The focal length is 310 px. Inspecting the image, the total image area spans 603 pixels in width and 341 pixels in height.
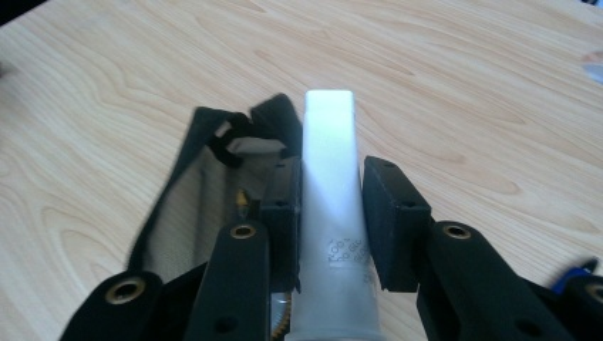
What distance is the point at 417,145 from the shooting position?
0.244 metres

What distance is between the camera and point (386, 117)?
0.259 m

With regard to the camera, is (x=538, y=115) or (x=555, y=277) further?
(x=538, y=115)

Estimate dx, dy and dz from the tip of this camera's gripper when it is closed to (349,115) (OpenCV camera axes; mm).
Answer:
(11, -29, 14)

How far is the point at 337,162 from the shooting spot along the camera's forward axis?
0.109 meters

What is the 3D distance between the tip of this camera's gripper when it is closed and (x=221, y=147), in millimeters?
130

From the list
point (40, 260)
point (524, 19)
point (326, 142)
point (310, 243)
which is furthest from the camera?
point (524, 19)

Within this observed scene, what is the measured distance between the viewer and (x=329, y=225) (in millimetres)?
92

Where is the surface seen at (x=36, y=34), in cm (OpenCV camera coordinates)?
(-29.2, -14.9, 33.9)

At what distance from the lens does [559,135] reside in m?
0.242

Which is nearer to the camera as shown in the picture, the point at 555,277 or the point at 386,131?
the point at 555,277

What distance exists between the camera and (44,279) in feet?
0.681

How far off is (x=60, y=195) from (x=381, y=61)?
0.295 metres

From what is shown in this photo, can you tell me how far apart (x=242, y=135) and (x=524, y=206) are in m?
0.207

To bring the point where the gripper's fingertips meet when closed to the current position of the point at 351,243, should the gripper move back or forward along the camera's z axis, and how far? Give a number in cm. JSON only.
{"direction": "back", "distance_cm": 2.3}

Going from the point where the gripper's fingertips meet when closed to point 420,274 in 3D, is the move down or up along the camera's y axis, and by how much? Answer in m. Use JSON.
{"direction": "down", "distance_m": 0.019}

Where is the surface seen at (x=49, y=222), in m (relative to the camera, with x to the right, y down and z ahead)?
(-0.187, 0.039, 0.228)

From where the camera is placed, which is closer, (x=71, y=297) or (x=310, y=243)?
(x=310, y=243)

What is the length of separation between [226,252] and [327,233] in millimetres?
36

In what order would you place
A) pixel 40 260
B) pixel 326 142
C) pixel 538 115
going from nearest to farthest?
pixel 326 142 < pixel 40 260 < pixel 538 115

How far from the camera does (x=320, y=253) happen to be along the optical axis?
8.7 centimetres

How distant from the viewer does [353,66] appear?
0.952ft

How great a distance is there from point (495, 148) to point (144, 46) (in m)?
0.344

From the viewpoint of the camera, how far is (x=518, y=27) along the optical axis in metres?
0.304

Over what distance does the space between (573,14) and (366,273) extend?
15.21 inches

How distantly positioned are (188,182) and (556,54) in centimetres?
34.7

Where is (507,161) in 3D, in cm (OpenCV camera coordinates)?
(15.7, -0.7, 23.4)
